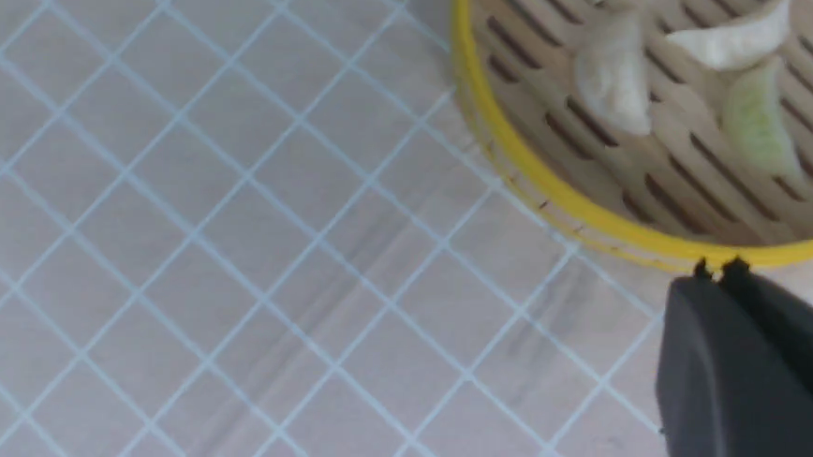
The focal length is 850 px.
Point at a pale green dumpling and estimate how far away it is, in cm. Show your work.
Position in the image: (754, 127)
Edge pixels: (748, 70), (765, 172)
Span in pixels = sqrt((765 - 748)^2 + (172 - 70)^2) = 103 px
True span: about 4.7 cm
Distance = focal length * true span / span in pixels = 850 * 4.7 / 103 = 38.8 cm
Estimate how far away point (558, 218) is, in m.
0.388
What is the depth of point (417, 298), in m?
0.415
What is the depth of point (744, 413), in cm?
8.1
